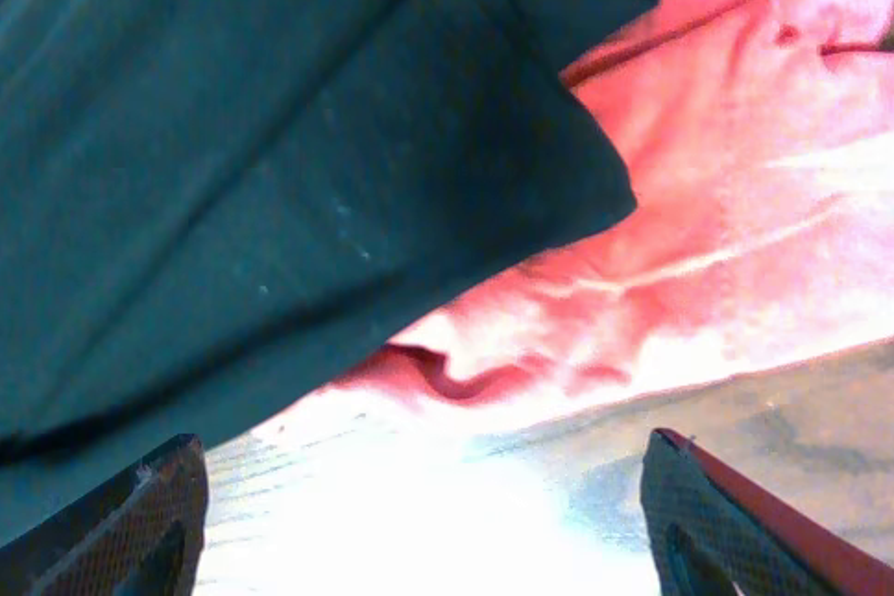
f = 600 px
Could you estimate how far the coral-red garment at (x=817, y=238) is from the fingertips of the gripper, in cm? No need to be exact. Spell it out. twenty-one centimetres
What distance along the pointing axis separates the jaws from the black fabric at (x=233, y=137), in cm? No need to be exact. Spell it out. seventeen centimetres
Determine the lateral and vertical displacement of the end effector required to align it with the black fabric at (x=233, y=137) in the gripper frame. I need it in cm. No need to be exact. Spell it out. left by eight centimetres / up by two centimetres
